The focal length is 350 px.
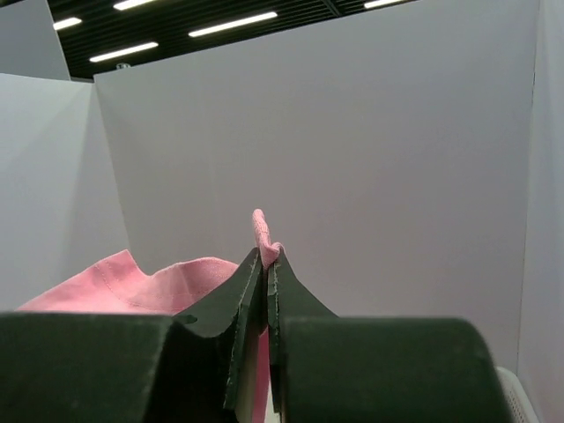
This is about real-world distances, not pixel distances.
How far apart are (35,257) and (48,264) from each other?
4.3 cm

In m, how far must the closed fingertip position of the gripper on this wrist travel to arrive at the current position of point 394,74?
0.771

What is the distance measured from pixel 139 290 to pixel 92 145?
953 millimetres

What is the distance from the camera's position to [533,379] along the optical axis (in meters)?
0.752

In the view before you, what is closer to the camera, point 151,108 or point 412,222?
point 412,222

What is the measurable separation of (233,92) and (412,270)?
0.675 m

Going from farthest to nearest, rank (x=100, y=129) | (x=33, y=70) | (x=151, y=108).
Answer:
(x=33, y=70) > (x=100, y=129) > (x=151, y=108)

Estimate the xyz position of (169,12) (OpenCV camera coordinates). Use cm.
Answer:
(-90.7, -164.2, 274.9)

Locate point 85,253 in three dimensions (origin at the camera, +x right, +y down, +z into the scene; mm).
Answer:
(-617, 115, 1075)

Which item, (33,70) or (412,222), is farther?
(33,70)

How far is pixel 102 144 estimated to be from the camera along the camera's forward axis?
1126 mm

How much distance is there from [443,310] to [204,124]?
2.737 feet

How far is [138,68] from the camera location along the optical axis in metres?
1.009

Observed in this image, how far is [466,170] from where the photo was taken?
31.15 inches

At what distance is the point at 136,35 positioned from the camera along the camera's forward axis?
2.890 m

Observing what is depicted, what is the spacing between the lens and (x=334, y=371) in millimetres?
31

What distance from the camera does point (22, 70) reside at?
1.604 m

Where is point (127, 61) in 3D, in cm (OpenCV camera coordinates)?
(-138.0, -138.4, 304.3)

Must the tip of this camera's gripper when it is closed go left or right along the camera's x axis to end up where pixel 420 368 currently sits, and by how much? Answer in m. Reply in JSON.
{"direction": "right", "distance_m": 0.019}

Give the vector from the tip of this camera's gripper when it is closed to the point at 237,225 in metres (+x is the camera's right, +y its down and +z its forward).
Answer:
(-0.132, 0.009, 0.916)

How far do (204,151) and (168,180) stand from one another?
0.559 ft

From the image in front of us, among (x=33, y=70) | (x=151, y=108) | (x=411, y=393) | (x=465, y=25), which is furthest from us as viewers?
(x=33, y=70)

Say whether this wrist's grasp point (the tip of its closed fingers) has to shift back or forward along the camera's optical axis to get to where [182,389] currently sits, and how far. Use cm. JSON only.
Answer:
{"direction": "back", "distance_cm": 11.4}

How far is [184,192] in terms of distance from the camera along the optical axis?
1097 millimetres

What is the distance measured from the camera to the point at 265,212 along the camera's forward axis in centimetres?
101.7

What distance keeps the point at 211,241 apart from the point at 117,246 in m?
0.346

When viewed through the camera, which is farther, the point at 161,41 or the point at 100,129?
the point at 161,41
